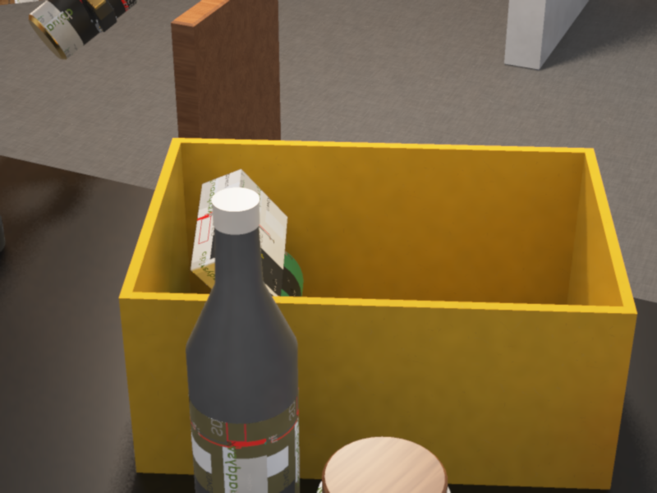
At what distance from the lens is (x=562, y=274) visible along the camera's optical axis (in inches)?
48.16

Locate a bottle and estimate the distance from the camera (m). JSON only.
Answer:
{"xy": [242, 366], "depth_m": 0.845}

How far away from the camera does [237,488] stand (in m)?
0.896

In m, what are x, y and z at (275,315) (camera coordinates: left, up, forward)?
(0.035, -0.046, 0.857)

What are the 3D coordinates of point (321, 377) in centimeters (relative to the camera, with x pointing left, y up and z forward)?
(0.5, -10.0, 98.6)

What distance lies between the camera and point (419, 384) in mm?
984

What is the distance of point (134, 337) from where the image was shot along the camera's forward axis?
0.975 metres

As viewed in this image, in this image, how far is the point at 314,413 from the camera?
3.297 feet

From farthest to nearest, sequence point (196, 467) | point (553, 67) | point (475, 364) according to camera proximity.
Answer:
point (553, 67), point (475, 364), point (196, 467)

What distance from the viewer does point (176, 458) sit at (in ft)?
3.399

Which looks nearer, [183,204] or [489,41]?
[183,204]

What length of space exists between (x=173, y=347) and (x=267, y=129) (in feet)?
5.615

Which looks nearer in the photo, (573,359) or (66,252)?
(573,359)

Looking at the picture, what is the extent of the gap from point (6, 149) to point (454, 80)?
1.084 m

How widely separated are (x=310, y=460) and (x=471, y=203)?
30.0 cm

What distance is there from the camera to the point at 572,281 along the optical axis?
3.956 feet

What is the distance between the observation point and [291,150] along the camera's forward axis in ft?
3.833

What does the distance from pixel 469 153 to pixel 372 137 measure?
1750 mm
